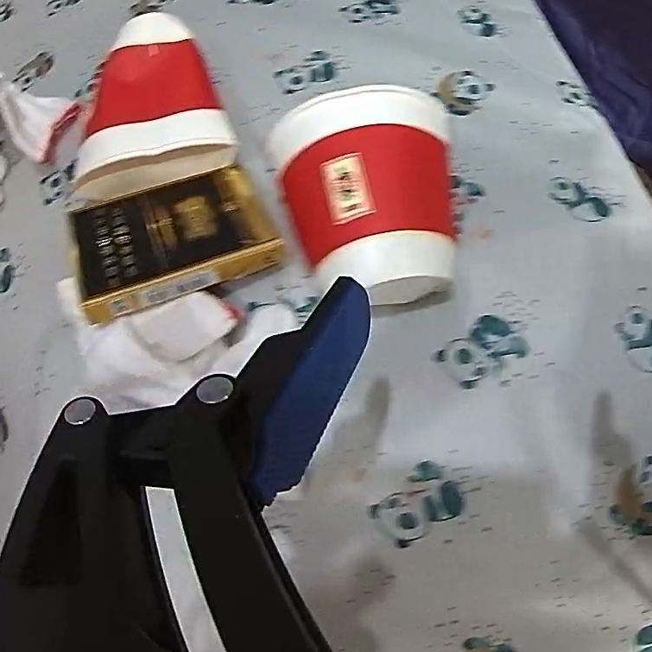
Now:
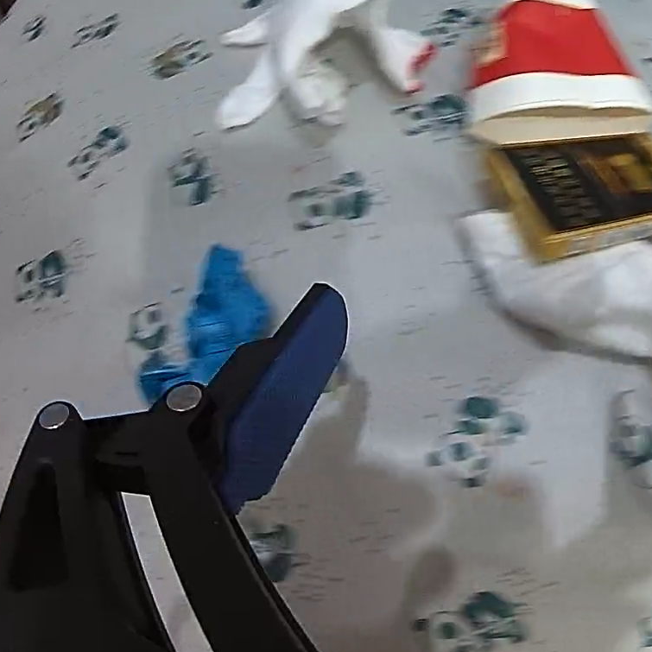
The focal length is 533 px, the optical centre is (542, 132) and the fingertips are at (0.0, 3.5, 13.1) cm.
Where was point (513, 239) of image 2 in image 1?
[82, 303]
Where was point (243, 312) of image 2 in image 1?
out of view
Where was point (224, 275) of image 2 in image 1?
out of view
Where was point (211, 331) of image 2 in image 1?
out of view
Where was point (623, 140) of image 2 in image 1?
[209, 177]
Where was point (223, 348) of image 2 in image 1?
out of view
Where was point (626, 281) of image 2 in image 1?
[171, 339]
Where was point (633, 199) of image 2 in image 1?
[182, 248]
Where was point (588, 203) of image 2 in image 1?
[131, 261]
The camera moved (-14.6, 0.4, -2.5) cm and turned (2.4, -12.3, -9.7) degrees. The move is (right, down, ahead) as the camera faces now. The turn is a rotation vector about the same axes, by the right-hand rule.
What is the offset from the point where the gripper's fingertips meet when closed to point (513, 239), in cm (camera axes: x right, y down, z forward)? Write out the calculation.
Same point in image 1: (82, 303)
Lens distortion: too large to triangulate
Depth: about 20.3 cm
Right of the camera = (x - centre x) * depth / focal length = (513 - 542) * 20.3 / 533 = -1.1 cm
Down from the camera = (y - centre y) * depth / focal length = (239 - 132) * 20.3 / 533 = 4.1 cm
Offset = (right, down, depth) - fingertips = (-1.1, 4.1, 20.3) - (0.0, 3.5, 13.1) = (-1.1, 0.6, 7.2) cm
Would closing now pinch that exact spot? no
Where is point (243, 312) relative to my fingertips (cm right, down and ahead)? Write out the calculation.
Same point in image 1: out of view, so can't triangulate
Depth: about 15.9 cm
Right of the camera: about -10.6 cm
Down from the camera: about 6.4 cm
Offset = (right, down, depth) - fingertips = (-10.6, 6.4, 15.9) - (0.0, 3.5, 13.1) = (-10.6, 2.9, 2.8) cm
Would closing now pinch that exact spot? no
